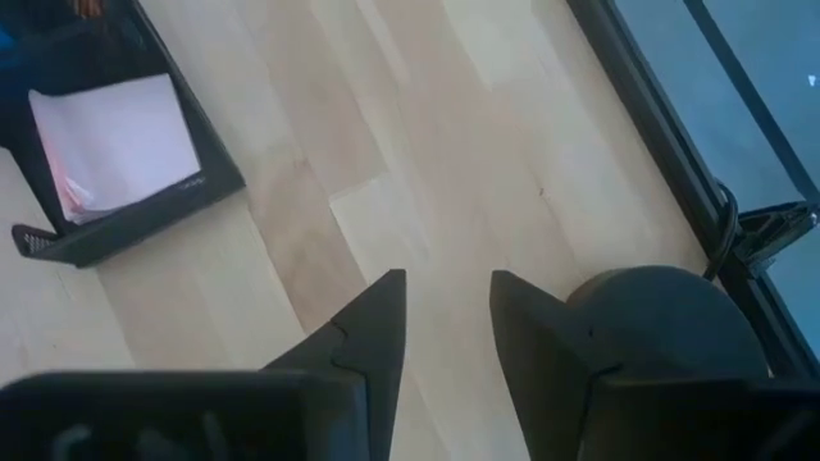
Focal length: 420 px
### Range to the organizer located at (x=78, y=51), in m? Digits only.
0.23

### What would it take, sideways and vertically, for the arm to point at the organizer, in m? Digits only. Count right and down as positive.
[-0.19, -0.07]

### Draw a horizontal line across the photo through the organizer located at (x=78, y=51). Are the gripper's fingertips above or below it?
below

